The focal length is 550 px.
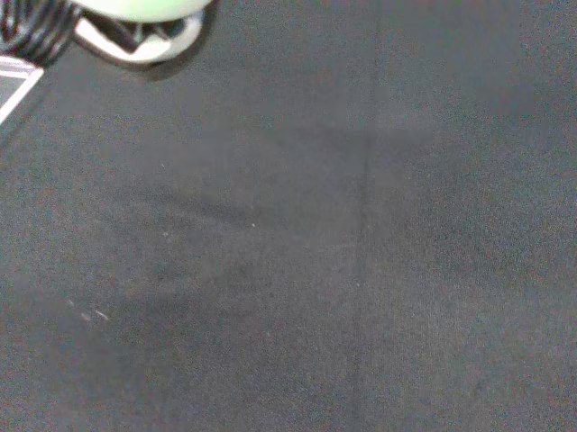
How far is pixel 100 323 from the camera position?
0.692 ft

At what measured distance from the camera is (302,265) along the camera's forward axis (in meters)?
0.231

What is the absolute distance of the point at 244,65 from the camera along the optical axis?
33.4 cm

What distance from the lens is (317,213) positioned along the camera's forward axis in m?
0.252

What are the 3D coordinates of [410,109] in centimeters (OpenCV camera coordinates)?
(6.6, -6.0, 30.7)

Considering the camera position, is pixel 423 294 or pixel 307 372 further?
pixel 423 294

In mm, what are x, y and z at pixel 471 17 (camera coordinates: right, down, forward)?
(122, -136, 377)

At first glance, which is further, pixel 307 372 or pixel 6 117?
pixel 6 117

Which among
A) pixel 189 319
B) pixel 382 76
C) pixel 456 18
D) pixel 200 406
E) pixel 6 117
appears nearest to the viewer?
pixel 200 406

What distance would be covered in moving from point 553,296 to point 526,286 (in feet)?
0.035

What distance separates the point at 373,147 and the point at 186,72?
123 mm

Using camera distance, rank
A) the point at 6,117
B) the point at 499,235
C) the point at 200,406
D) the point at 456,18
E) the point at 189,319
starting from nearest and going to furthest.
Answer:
the point at 200,406
the point at 189,319
the point at 499,235
the point at 6,117
the point at 456,18

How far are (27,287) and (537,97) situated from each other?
279mm

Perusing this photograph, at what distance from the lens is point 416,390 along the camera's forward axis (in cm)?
19.5

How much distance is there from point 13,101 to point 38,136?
0.117 feet

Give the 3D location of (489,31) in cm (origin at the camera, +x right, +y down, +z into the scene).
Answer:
(13.0, -12.2, 36.5)

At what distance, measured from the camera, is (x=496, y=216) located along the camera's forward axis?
0.830 ft

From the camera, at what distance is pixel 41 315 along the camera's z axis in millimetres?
213

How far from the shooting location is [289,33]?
1.184ft

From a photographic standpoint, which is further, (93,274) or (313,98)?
(313,98)

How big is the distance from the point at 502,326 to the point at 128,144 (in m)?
0.195

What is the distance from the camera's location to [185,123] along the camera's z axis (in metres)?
0.295

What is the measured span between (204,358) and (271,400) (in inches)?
1.16
